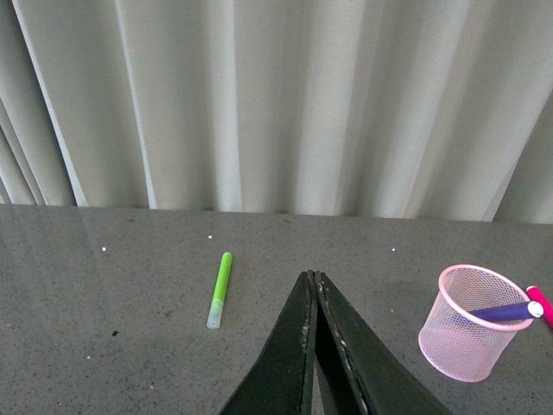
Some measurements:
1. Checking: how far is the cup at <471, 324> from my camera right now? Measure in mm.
327 mm
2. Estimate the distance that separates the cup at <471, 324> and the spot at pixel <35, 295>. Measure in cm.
52.0 cm
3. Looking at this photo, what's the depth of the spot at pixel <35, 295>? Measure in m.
0.452 m
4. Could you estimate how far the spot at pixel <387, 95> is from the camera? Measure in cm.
55.4 cm
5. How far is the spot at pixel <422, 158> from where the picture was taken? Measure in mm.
587 mm
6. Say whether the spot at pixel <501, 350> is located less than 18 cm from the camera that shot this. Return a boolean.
False
